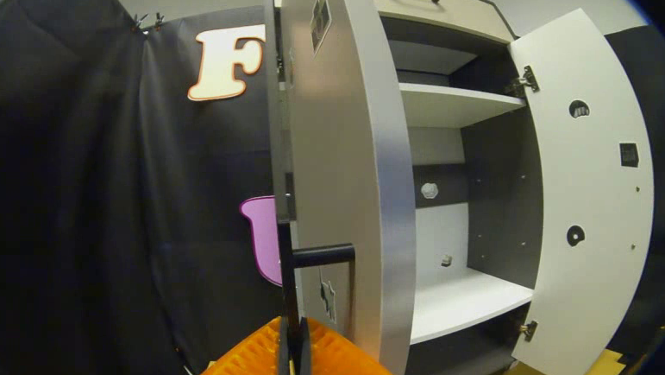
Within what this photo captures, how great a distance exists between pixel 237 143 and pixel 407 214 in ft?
1.996

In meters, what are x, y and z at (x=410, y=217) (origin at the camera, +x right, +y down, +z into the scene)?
(0.035, 0.015, 0.119)

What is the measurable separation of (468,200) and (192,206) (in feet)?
2.399

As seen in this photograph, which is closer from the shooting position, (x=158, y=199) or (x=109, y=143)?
(x=109, y=143)

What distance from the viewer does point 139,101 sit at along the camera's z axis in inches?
24.49

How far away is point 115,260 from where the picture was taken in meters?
0.445

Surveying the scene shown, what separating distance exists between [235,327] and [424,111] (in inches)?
30.48

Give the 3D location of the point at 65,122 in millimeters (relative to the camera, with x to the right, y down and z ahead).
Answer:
(-482, -148, 314)

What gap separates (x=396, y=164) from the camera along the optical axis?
12.0 centimetres

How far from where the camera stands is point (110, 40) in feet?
1.429

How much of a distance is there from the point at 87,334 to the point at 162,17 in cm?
112.2

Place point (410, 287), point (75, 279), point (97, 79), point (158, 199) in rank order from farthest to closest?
1. point (158, 199)
2. point (97, 79)
3. point (75, 279)
4. point (410, 287)

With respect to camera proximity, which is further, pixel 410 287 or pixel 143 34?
pixel 143 34

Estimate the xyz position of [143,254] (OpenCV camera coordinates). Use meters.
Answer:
(-0.483, 0.196, 0.571)

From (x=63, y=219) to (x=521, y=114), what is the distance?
0.890 meters

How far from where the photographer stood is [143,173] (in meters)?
0.610

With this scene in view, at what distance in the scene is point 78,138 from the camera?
358mm

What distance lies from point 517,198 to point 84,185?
892 mm

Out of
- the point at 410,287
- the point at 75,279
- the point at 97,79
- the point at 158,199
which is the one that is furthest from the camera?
the point at 158,199

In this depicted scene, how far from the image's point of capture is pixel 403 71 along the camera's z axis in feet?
2.130

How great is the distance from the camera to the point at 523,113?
44.1 cm

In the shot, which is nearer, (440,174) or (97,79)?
(97,79)

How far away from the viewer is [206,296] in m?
0.640
